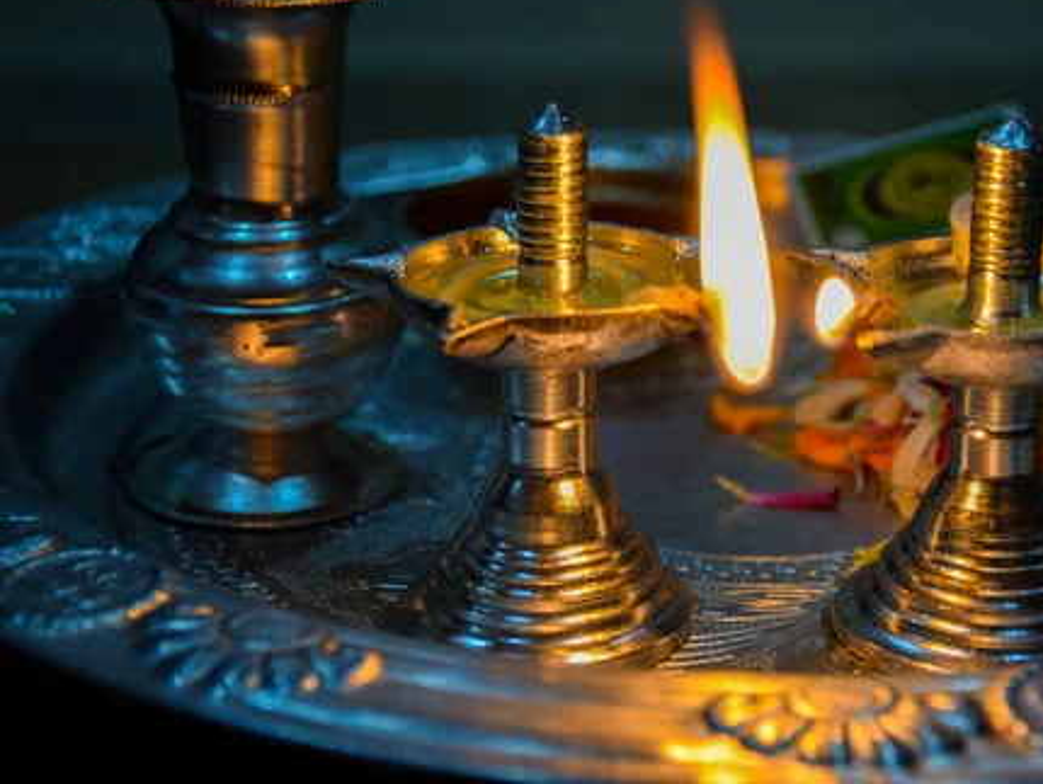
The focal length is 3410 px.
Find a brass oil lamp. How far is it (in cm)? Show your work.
Location: (990, 474)
Edges: (971, 668), (1015, 120)
Size in pixels = √((1015 − 971)² + (668 − 120)²) = 550 px
True size ≈ 8.4 cm
Distance = focal length × true size ÷ size in pixels = 3410 × 8.4 ÷ 550 = 52.1 cm
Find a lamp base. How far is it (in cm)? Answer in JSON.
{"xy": [978, 586], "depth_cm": 52.0}
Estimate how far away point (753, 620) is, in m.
0.558
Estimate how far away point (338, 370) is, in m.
0.591
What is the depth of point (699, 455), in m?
0.631
